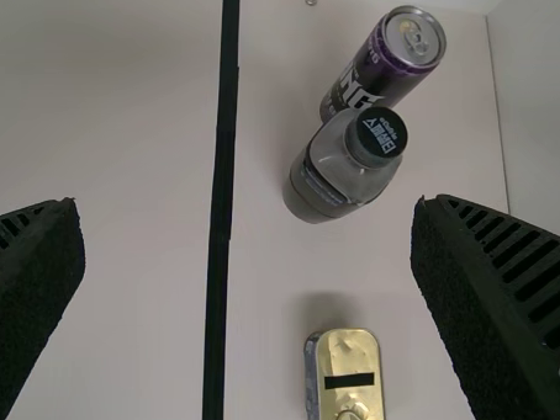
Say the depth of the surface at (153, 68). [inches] 18.4
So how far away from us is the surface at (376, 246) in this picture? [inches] 19.0
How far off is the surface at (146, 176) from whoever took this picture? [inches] 17.5
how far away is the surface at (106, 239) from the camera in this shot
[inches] 16.8
